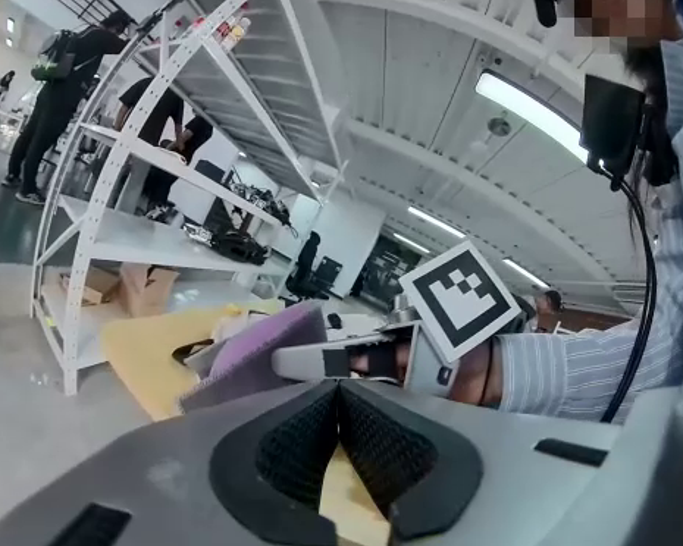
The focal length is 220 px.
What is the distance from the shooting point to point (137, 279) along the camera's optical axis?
0.889 metres

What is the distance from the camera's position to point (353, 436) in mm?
89

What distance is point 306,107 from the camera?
140.5 centimetres

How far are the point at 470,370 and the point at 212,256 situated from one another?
4.692ft

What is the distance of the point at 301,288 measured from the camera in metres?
2.853

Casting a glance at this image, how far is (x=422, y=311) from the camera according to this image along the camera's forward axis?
0.455ft

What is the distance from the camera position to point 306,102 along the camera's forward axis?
1325 mm

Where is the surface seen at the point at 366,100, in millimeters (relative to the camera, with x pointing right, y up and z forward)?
(328, 2183, 2396)

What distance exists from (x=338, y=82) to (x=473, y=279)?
292.9 centimetres

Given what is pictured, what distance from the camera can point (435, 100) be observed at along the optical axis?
74.57 inches

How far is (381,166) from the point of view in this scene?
3.891 m

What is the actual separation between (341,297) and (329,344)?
5245 mm

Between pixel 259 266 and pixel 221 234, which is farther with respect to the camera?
pixel 259 266

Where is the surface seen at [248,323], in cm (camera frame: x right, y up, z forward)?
(-17.1, -9.4, 38.8)

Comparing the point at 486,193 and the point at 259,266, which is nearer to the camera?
the point at 259,266

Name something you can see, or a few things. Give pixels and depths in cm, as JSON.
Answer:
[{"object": "cloth", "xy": [253, 347], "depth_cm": 18.5}]

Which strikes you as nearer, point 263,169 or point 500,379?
point 500,379

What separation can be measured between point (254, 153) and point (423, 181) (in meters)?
3.012
